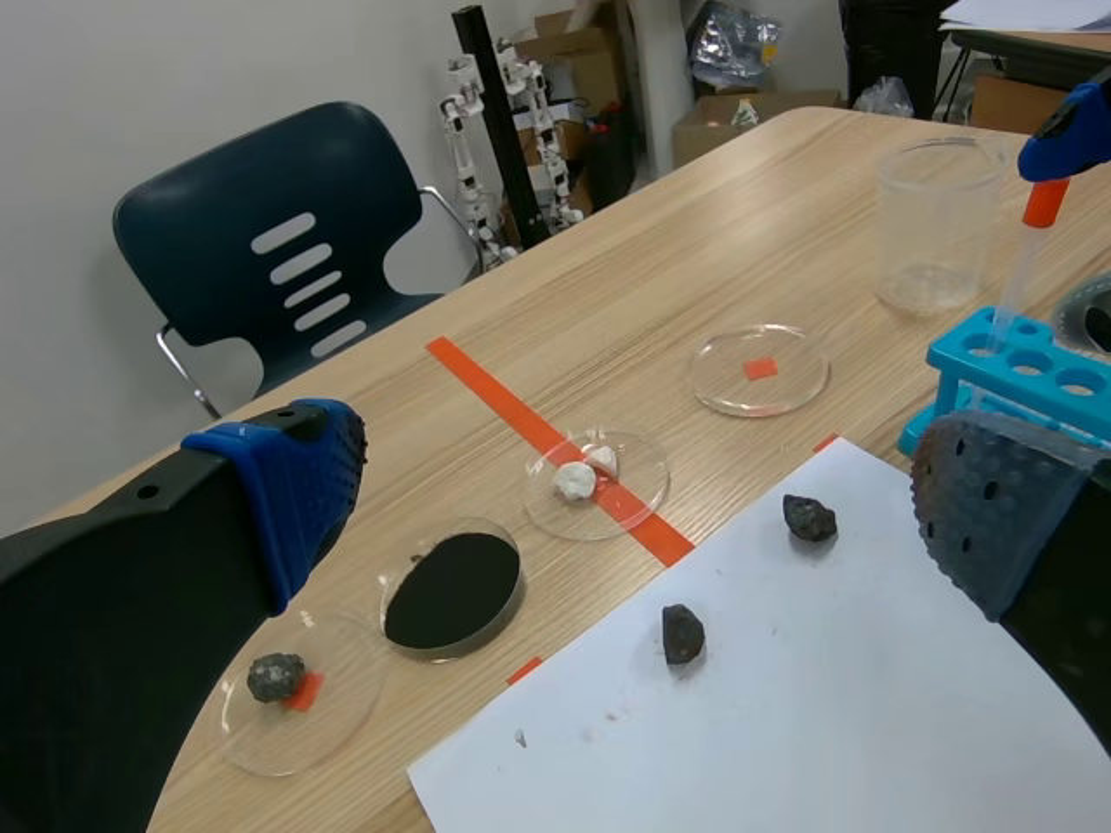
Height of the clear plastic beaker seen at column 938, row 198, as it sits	9.2 centimetres
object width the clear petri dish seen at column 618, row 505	9.0 centimetres
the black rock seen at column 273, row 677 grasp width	2.7 centimetres
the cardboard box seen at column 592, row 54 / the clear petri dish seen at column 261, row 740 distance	224.4 centimetres
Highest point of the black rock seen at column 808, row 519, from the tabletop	2.1 centimetres
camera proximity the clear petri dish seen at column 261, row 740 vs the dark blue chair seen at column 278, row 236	The clear petri dish
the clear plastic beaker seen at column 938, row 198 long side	11.9 centimetres
